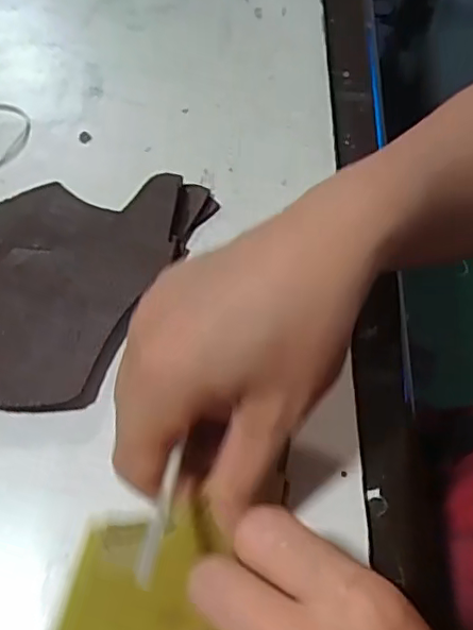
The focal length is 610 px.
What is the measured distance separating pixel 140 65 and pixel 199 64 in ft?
0.126

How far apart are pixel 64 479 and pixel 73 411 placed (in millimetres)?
31

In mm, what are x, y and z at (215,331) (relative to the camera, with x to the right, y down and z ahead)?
(-7, 6, 202)

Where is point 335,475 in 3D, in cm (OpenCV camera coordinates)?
(4.4, 7.2, 27.2)

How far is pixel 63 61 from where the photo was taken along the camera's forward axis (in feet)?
1.320

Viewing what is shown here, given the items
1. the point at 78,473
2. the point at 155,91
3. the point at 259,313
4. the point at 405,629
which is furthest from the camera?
the point at 155,91

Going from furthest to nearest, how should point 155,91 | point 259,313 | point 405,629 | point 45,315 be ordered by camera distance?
point 155,91, point 45,315, point 259,313, point 405,629

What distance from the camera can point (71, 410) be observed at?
0.284m

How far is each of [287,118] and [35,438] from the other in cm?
23.9

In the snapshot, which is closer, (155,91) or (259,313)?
(259,313)

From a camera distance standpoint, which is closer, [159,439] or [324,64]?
[159,439]

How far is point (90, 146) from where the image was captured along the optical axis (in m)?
0.369

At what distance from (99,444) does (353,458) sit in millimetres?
116

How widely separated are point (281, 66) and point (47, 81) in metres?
0.152

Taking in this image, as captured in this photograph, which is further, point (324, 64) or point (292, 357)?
point (324, 64)

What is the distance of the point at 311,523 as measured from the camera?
25.9cm

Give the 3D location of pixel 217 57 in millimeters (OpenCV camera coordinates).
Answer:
(-13, -172, 408)

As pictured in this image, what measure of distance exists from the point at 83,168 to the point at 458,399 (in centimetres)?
88.5

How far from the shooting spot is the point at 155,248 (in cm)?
31.8

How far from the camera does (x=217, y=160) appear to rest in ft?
1.182

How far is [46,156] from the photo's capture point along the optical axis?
1.202ft

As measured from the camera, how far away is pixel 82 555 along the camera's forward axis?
21.1 centimetres

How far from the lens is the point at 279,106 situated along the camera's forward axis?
0.385m
